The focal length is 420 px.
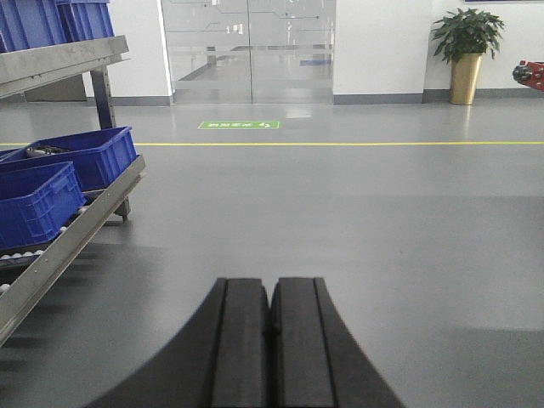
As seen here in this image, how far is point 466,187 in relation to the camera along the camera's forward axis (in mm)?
2403

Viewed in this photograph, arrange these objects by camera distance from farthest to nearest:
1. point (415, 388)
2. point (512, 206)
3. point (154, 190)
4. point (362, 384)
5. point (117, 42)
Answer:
point (154, 190) → point (512, 206) → point (117, 42) → point (415, 388) → point (362, 384)

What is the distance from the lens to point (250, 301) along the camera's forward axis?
0.11m

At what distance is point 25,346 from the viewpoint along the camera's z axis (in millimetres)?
1367

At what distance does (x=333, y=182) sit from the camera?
253.1 centimetres

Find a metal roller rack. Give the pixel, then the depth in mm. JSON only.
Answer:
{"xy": [77, 223], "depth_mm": 1373}

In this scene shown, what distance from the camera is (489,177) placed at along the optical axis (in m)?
2.52

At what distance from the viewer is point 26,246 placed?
1.24 m

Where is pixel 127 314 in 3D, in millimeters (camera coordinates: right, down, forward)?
(-478, 456, 1494)

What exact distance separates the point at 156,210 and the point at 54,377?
1095 mm

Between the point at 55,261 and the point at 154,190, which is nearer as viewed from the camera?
the point at 55,261

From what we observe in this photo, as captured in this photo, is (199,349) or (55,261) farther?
(55,261)

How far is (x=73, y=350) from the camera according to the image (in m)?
1.34

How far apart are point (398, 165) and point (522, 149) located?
37.40 inches

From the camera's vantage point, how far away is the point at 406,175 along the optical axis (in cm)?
259.9

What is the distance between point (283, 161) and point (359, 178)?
1.851ft

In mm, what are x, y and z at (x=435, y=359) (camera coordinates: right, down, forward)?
(515, 521, 1271)

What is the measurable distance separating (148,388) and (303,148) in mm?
3103
